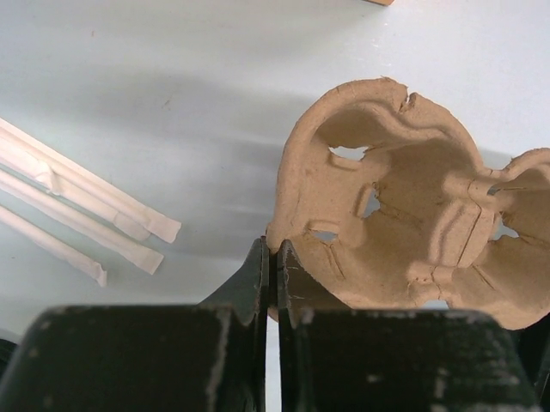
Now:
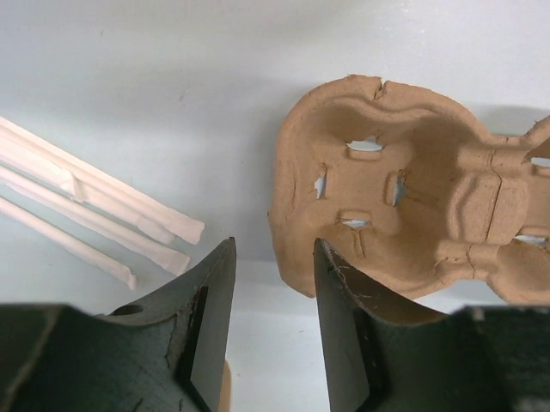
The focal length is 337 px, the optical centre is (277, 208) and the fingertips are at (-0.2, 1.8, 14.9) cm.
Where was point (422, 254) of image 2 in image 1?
[392, 273]
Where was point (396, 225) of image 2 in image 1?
[360, 238]
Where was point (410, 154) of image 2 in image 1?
[385, 167]
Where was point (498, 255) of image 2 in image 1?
[452, 274]
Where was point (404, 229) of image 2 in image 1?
[367, 243]
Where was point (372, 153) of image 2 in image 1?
[355, 162]
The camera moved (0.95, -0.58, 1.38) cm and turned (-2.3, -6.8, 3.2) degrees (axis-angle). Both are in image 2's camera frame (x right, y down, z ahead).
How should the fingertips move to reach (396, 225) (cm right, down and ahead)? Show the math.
Same point in image 1: (360, 238)
Lens distortion: small
Corrected for the turn = (360, 238) rotated by (2.3, 6.8, -3.2) degrees = (405, 219)
Disparity in x = 405 - 396 = 9 px, too small to triangulate
Estimated depth ≈ 18.2 cm
Right of the camera = (x - centre x) · depth / focal length = (396 - 277) · 18.2 / 337 = 6.4 cm
Down from the camera = (y - centre y) · depth / focal length = (225 - 208) · 18.2 / 337 = 0.9 cm
Offset = (right, down, depth) - fingertips = (6.4, 0.9, 18.2) - (-0.2, 1.8, 14.9) = (6.6, -0.9, 3.3) cm
Between the fingers? no
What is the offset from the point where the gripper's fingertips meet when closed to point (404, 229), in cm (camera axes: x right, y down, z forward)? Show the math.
Same point in image 1: (367, 243)
Lens distortion: small
Corrected for the turn = (367, 243) rotated by (2.3, 6.8, -3.2) degrees = (413, 224)
Disparity in x = 413 - 404 = 9 px, too small to triangulate
Estimated depth ≈ 17.8 cm
Right of the camera = (x - centre x) · depth / focal length = (404 - 277) · 17.8 / 337 = 6.7 cm
Down from the camera = (y - centre y) · depth / focal length = (229 - 208) · 17.8 / 337 = 1.1 cm
Offset = (right, down, depth) - fingertips = (6.7, 1.1, 17.8) - (-0.2, 1.8, 14.9) = (6.9, -0.7, 2.9) cm
Between the fingers? no
